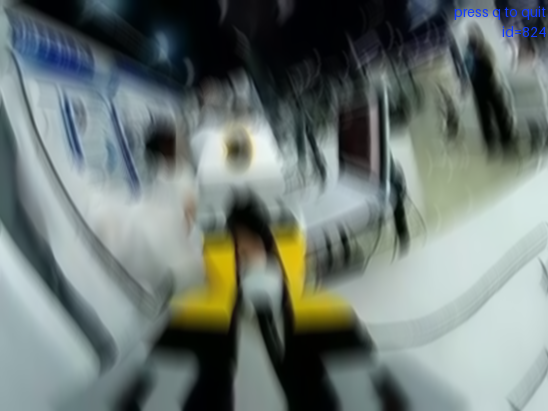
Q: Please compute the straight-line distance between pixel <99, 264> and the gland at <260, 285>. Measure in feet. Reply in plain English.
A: Going straight from pixel <99, 264> to the gland at <260, 285> covers 0.8 ft.
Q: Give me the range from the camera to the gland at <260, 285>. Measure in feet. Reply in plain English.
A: The gland at <260, 285> is at a depth of 0.4 ft.
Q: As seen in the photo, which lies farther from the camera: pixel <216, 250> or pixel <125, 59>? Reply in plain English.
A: Between pixel <216, 250> and pixel <125, 59>, the one lying at greater depth is pixel <125, 59>.
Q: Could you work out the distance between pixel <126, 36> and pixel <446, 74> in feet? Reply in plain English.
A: The distance separating pixel <126, 36> and pixel <446, 74> is roughly 18.2 ft.
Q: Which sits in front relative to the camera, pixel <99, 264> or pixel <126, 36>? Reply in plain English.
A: Comparing pixel <99, 264> and pixel <126, 36>, the smaller distance from the camera belongs to pixel <99, 264>.
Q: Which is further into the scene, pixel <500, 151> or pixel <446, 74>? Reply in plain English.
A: Between pixel <500, 151> and pixel <446, 74>, the more distant from the lens is pixel <446, 74>.
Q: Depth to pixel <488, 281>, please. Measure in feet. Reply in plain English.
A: From the viewpoint of this photo, pixel <488, 281> is 1.3 ft away.
